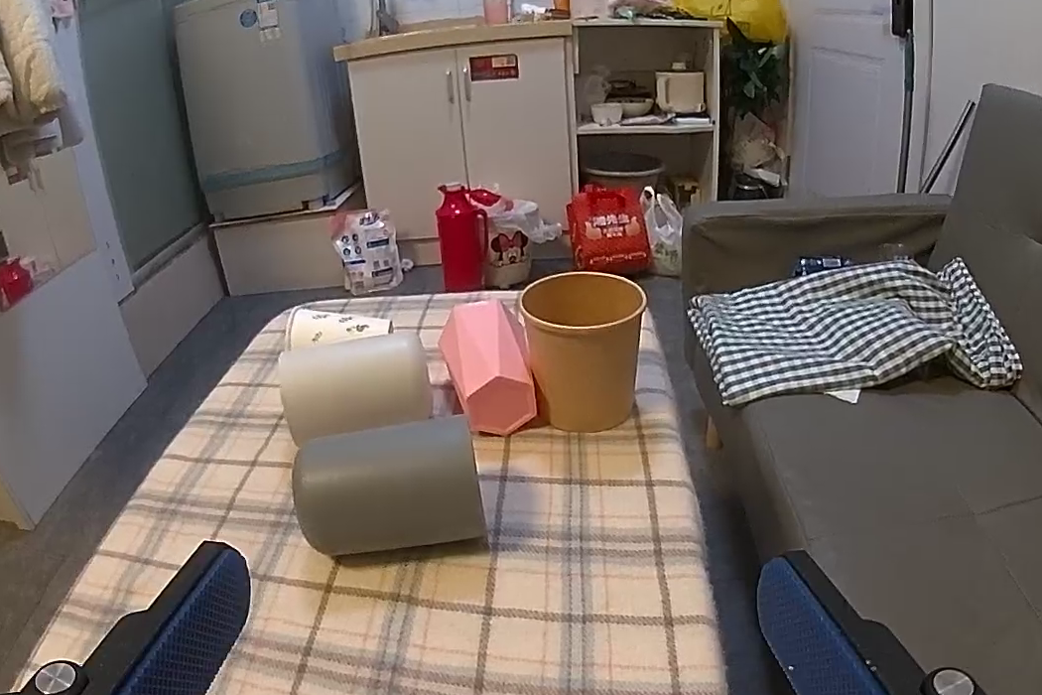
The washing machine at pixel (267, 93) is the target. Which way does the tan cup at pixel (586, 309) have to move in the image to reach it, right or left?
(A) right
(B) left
(B) left
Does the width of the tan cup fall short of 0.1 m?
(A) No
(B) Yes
(B) Yes
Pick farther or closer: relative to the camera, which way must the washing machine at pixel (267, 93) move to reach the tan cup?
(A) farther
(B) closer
(B) closer
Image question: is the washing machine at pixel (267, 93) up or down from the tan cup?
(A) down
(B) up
(B) up
